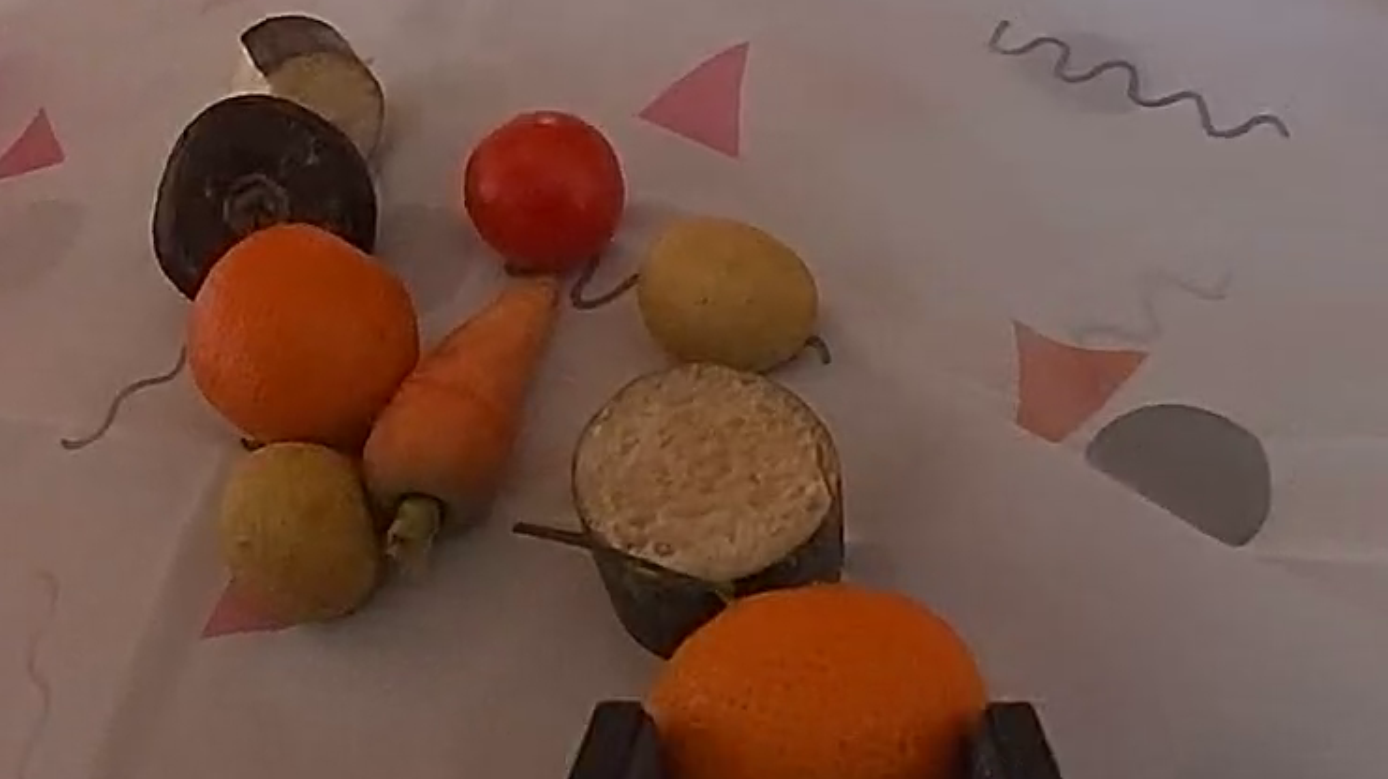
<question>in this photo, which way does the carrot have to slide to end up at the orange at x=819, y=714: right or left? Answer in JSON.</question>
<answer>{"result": "right"}</answer>
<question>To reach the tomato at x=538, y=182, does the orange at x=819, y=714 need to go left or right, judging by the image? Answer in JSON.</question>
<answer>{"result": "left"}</answer>
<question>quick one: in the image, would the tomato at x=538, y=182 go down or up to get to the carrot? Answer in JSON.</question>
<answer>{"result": "down"}</answer>
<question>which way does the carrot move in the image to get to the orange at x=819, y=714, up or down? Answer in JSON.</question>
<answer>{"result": "down"}</answer>
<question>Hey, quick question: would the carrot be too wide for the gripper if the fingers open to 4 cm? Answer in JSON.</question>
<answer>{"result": false}</answer>
